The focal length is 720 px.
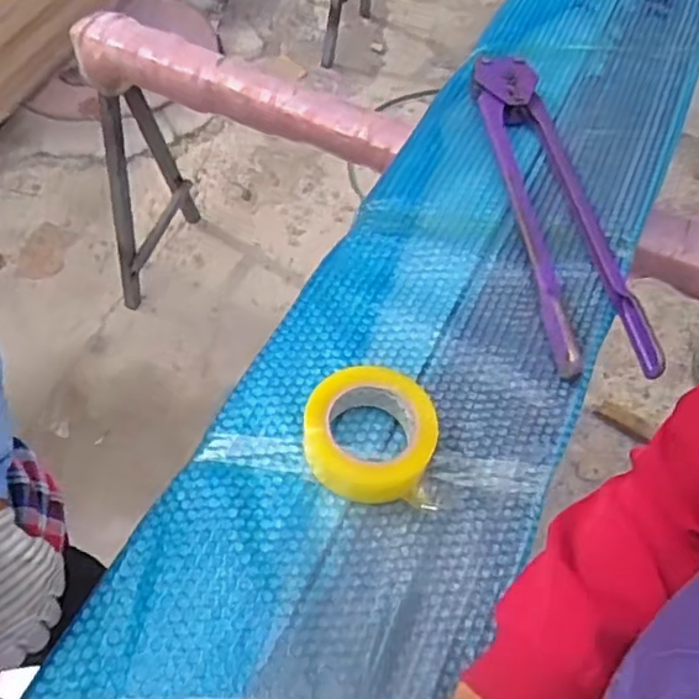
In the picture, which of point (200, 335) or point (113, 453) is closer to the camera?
point (113, 453)

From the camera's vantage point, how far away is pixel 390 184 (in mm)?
903

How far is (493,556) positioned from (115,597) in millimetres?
319

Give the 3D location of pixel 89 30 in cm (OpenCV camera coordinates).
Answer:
(-45.1, -55.4, 124.9)

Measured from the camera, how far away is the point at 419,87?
7.540 ft

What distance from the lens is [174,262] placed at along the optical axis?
181.0 cm

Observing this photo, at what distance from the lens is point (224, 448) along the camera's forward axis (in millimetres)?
669

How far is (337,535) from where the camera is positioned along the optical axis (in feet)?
2.064

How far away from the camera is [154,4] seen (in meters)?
2.265

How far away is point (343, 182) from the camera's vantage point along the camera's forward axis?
6.421 ft

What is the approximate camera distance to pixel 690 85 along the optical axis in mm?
1162

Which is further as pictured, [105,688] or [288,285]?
[288,285]

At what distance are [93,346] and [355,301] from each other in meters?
0.967

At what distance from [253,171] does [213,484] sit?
1510 millimetres

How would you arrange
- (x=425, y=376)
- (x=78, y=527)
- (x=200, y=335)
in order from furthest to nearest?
(x=200, y=335) > (x=78, y=527) > (x=425, y=376)

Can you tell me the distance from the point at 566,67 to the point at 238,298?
0.929 m

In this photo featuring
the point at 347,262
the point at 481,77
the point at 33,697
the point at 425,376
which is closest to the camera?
the point at 33,697

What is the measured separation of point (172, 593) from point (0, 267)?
1.349 metres

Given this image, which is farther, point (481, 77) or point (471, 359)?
point (481, 77)

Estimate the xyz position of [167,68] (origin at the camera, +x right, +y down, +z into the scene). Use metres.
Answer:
(-0.316, -0.488, 1.249)

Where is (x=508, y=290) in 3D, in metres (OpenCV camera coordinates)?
(0.178, -0.066, 0.809)

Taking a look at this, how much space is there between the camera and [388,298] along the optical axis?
0.786 meters

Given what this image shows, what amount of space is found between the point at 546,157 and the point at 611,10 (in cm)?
47.4
